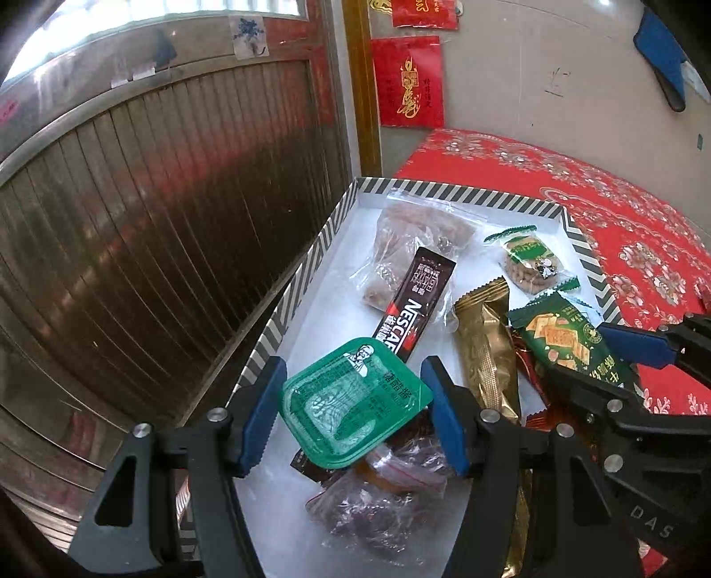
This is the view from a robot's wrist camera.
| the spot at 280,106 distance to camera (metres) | 0.372 |
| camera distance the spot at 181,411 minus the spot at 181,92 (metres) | 0.114 |
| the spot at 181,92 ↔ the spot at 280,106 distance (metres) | 0.198 |
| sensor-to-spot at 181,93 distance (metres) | 0.209 |
